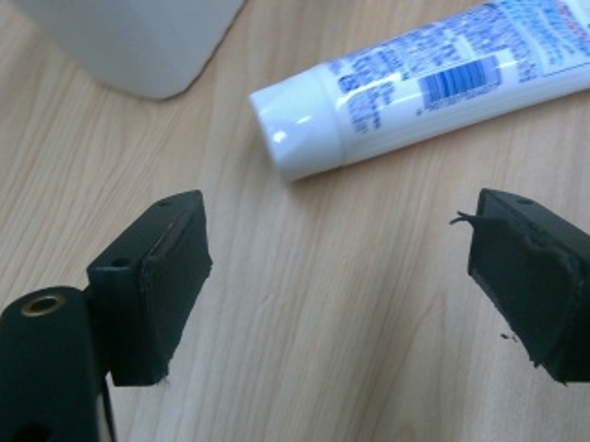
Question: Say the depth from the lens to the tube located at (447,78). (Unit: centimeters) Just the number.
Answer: 15.0

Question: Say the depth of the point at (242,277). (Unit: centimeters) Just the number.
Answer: 16.7

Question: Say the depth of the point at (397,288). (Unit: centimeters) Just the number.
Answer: 15.4

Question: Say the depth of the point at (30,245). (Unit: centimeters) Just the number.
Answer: 19.0

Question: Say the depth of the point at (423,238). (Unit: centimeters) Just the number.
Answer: 15.8

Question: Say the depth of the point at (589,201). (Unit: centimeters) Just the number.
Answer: 15.2

